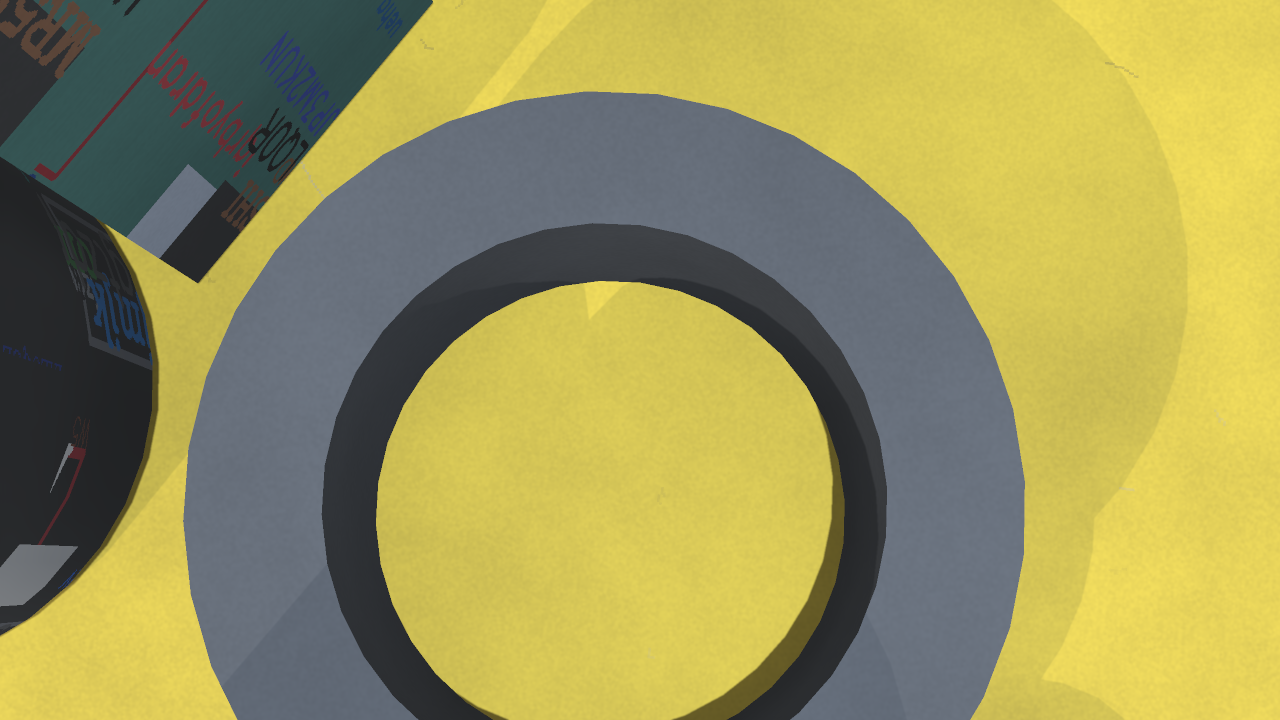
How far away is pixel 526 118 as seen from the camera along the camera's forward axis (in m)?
0.237

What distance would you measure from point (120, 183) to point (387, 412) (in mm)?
59

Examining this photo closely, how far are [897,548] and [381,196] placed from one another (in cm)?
8.5

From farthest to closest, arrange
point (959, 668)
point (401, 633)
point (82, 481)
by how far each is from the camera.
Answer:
point (401, 633) > point (82, 481) > point (959, 668)

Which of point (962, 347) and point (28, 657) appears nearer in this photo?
point (962, 347)

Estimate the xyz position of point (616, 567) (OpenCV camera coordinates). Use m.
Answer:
(-0.004, 0.033, 0.278)

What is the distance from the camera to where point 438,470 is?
0.917 feet

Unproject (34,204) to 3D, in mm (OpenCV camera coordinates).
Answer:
(-84, -22, 238)

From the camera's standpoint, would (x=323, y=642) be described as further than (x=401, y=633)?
No

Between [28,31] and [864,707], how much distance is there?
5.21 inches

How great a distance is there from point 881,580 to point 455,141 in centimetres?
8.3

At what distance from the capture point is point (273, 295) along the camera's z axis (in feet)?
0.768

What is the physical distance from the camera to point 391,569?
0.278 metres

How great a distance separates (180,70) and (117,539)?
0.091 meters

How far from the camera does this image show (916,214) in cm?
28.5

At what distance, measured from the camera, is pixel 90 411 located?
245 mm

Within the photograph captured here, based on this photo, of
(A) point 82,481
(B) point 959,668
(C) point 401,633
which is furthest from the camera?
(C) point 401,633

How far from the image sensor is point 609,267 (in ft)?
0.885

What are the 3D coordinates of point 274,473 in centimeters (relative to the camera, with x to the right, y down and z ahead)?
(-4.9, 1.5, 23.1)

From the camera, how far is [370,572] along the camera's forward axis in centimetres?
26.4

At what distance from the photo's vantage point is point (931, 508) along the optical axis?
23.1cm

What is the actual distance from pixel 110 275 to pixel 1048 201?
0.151 metres

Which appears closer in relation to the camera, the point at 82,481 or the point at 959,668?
the point at 959,668
